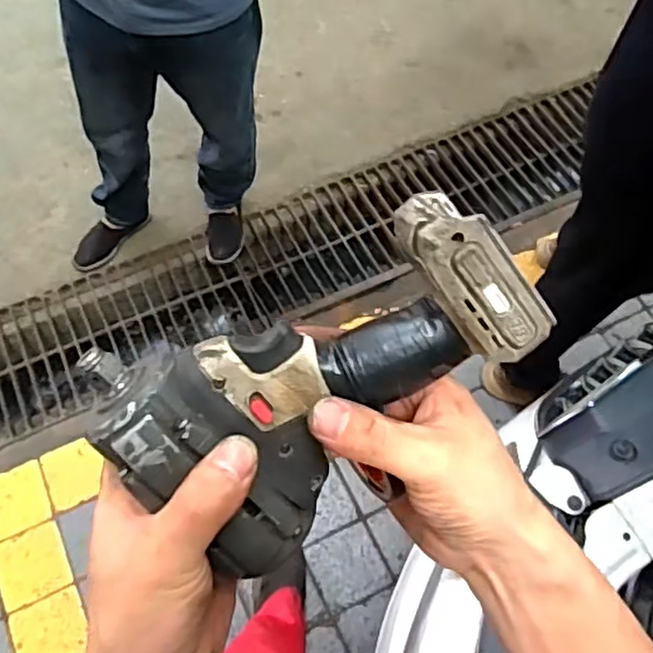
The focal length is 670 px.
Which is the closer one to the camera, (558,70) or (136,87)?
(136,87)

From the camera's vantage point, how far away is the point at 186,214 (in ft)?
6.44

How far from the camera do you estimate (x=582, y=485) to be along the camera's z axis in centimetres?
85.7

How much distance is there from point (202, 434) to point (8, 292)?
5.680ft

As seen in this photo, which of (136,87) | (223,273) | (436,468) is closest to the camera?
(436,468)

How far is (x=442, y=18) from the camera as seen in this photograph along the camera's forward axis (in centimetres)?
234.7

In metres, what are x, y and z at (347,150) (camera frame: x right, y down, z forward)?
(0.065, -0.544, 2.085)

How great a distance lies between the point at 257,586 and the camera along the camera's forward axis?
1.42 m

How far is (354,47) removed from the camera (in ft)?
7.61

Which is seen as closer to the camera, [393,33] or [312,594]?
[312,594]

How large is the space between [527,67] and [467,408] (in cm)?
220.5

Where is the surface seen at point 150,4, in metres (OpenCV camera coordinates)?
(-0.301, -0.551, 1.154)

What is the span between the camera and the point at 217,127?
4.940 ft

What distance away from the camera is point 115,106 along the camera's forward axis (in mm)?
1391

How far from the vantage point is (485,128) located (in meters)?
2.15

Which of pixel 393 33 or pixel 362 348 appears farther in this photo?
pixel 393 33

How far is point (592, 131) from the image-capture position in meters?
1.11

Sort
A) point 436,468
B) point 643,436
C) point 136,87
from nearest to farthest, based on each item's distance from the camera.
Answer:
point 436,468
point 643,436
point 136,87

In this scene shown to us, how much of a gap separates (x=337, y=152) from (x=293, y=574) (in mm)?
1252

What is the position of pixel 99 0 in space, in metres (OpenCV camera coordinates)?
(-0.394, -0.565, 1.166)

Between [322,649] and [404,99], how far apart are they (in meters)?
1.66

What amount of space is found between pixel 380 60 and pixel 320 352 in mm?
2193

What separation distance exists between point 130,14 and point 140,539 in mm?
1121
